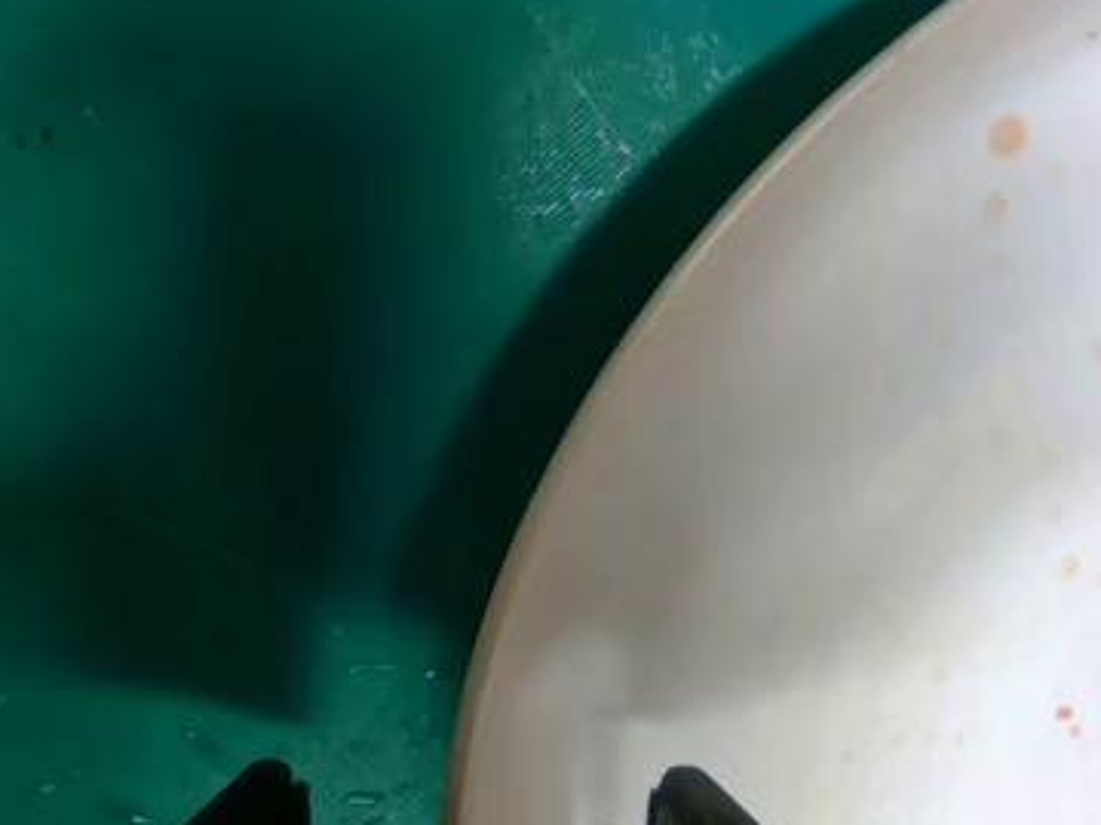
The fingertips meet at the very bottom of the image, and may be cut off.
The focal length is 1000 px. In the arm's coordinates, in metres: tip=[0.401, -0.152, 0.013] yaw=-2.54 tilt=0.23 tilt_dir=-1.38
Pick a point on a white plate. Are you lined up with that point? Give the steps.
White plate: at (979, 565)
Spot straight below the gripper: (461, 781)
Gap right in the image: about 0.053 m
Gap up in the image: about 0.022 m
Image right, in the arm's axes = (cos(yaw), sin(yaw)) = (cos(-2.54), sin(-2.54)) = (-0.824, -0.566)
Image up, in the arm's axes = (-sin(yaw), cos(yaw)) = (0.566, -0.824)
Move = gap right * image right + gap up * image up = 0.053 * (-0.824, -0.566) + 0.022 * (0.566, -0.824) = (-0.031, -0.048) m
Goal = tip + move = (0.401, -0.152) + (-0.031, -0.048) = (0.370, -0.200) m
Length of the move = sqrt((-0.031)^2 + (-0.048)^2) = 0.057 m
Lined up (within 0.02 m)? 0.057 >= 0.02, so no
